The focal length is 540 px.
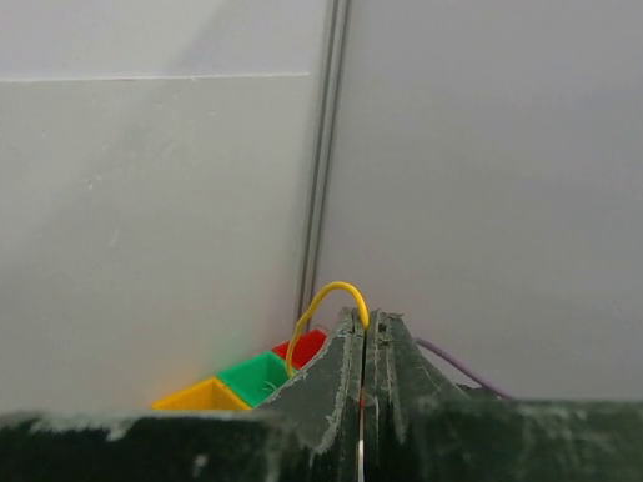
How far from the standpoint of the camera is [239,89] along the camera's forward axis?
0.816 metres

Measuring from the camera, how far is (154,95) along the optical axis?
703 mm

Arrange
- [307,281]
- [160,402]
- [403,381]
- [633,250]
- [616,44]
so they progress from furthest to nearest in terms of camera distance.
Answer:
[307,281] → [160,402] → [633,250] → [616,44] → [403,381]

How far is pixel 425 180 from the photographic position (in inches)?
36.50

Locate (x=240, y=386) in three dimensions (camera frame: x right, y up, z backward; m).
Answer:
(-0.144, -0.264, -0.996)

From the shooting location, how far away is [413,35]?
868 millimetres

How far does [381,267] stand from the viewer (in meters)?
1.031

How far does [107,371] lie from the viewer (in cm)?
78.3

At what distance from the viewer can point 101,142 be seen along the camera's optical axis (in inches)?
26.16

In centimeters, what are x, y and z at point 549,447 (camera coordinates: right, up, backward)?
(1.4, -1.3, -3.1)

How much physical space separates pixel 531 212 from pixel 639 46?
11.02 inches

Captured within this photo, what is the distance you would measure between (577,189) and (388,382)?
79.7 cm

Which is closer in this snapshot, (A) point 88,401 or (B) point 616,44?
(B) point 616,44

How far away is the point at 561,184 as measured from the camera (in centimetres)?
79.5

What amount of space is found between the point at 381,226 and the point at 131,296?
450 mm

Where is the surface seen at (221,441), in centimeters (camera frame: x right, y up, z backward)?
(-0.6, -1.2, -3.3)

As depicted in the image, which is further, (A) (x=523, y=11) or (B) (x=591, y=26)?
(A) (x=523, y=11)

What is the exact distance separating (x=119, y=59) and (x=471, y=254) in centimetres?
60.4

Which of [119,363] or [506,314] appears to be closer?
[119,363]

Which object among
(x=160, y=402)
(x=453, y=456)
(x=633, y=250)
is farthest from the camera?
(x=160, y=402)

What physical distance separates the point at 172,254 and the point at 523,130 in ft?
1.839

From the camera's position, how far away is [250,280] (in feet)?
3.280

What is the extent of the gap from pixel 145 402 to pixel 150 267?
0.231m
